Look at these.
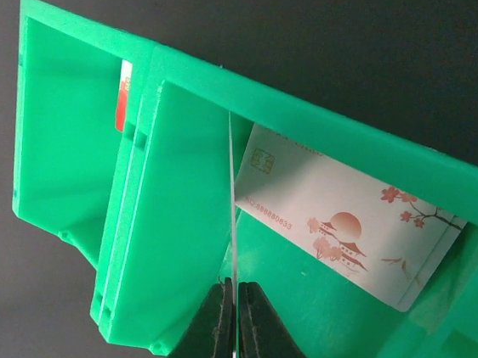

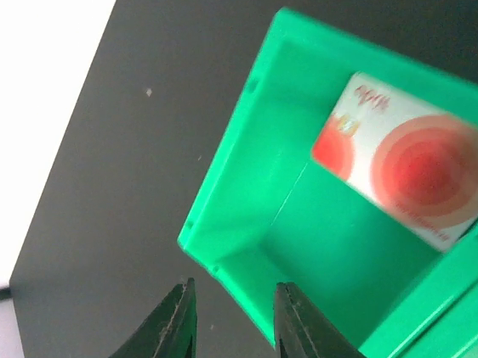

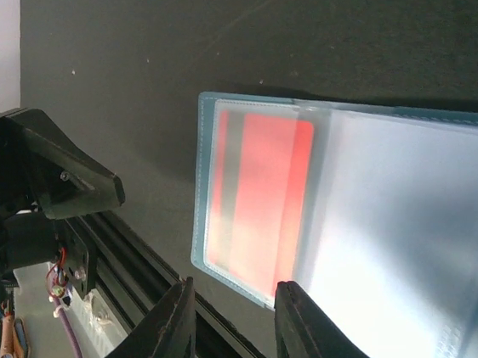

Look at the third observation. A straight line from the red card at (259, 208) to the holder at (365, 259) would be 5.3 cm long.
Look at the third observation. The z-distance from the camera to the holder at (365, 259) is 12.4 cm.
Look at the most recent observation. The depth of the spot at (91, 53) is 31.2 cm.
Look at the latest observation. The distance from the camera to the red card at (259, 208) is 15.8 cm.
